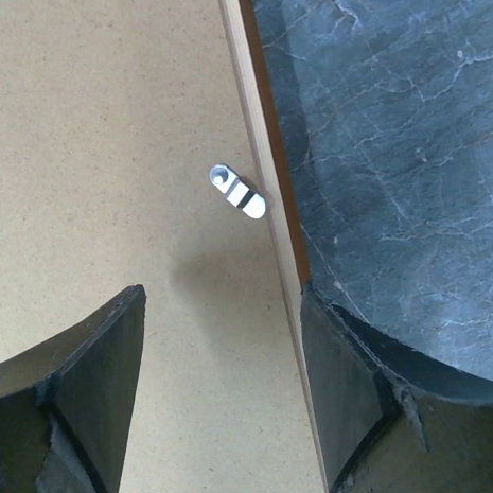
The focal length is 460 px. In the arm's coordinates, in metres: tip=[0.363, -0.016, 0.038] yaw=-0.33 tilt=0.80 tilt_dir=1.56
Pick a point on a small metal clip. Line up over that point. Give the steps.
Small metal clip: at (243, 198)
Spot straight below the gripper: (244, 278)
Gap right in the picture ≈ 0.000 m
Gap up in the picture ≈ 0.030 m
Picture right, in the arm's axes = (cos(yaw), sin(yaw)) = (cos(-0.33), sin(-0.33)) = (0.946, -0.324)
Picture up, in the arm's axes = (-sin(yaw), cos(yaw)) = (0.324, 0.946)
Move = gap right × picture right + gap up × picture up = 0.000 × (0.946, -0.324) + 0.030 × (0.324, 0.946) = (0.010, 0.028) m
Goal = tip + move = (0.363, -0.016) + (0.010, 0.028) = (0.373, 0.012) m
Length of the move = √(0.010² + 0.028²) = 0.030 m
Lined up before moving (within 0.02 m)? 0.030 ≥ 0.02, so no
